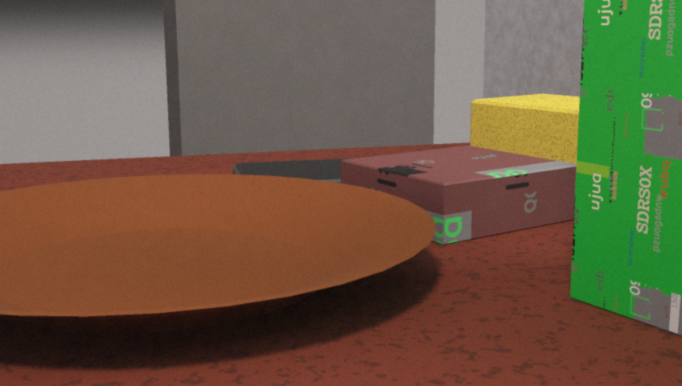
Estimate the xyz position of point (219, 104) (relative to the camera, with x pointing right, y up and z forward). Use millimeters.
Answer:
(-198, 144, 1439)

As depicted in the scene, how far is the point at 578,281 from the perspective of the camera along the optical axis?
0.297 metres

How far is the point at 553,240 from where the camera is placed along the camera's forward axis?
14.93 inches

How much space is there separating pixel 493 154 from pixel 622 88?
0.170 metres

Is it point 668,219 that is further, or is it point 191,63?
point 191,63

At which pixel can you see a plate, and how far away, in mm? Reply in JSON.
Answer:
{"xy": [191, 248], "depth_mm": 354}

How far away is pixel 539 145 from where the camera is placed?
54.2 centimetres

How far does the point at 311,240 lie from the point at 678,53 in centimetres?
16.3

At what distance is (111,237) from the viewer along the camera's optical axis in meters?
0.373

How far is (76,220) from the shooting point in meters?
0.383

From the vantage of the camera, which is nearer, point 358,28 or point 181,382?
point 181,382

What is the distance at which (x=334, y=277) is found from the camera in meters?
0.291

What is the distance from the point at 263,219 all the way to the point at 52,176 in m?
0.211

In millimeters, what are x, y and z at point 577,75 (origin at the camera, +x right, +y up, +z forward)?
(1214, 604, 4499)

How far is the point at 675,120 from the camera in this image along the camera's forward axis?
25.8 cm

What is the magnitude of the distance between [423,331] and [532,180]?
0.481ft

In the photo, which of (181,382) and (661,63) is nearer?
(181,382)

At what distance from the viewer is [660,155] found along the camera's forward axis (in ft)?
0.864
